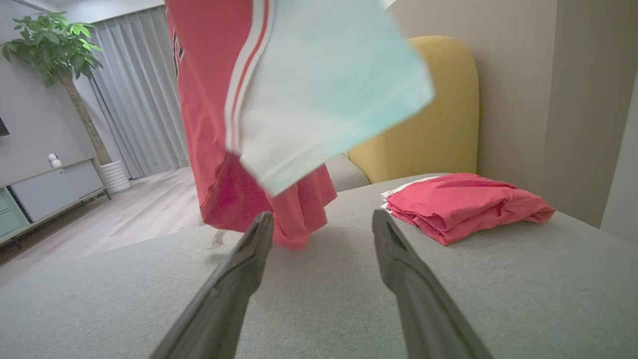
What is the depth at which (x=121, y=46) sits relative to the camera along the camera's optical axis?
3.166 metres

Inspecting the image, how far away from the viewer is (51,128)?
2506 millimetres

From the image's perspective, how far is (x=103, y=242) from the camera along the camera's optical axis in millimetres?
1591

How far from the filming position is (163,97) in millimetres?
3456

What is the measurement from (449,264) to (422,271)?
0.240m

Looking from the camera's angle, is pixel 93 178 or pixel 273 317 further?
pixel 93 178

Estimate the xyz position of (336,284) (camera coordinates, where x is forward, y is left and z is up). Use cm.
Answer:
(27.6, -2.0, -9.7)

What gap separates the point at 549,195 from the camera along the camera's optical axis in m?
0.575

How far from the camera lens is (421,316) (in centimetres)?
6.4

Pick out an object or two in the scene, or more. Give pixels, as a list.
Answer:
- garment (209,99)

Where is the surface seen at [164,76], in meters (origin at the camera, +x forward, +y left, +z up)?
(3.366, 2.166, 1.718)

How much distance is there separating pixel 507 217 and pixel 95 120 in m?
4.399

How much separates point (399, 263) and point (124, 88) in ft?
14.923

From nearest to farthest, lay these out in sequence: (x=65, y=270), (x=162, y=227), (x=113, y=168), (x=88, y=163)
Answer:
(x=65, y=270) < (x=162, y=227) < (x=88, y=163) < (x=113, y=168)

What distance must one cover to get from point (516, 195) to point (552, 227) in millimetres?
71

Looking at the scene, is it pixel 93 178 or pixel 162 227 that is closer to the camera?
pixel 162 227

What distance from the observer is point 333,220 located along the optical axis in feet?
1.349

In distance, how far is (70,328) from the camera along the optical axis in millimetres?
290
